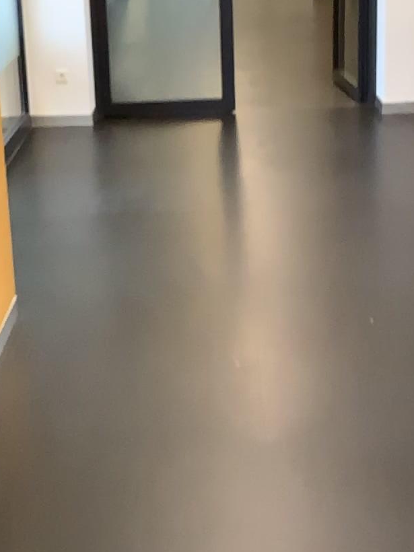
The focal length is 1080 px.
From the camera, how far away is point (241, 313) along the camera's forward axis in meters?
4.07

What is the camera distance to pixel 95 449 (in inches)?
125

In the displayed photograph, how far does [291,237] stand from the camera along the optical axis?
15.8 ft

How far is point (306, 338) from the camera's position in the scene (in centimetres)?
385

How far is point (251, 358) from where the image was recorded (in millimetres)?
3705

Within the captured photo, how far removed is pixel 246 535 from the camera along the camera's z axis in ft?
9.08

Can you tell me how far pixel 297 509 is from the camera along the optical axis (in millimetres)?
2868
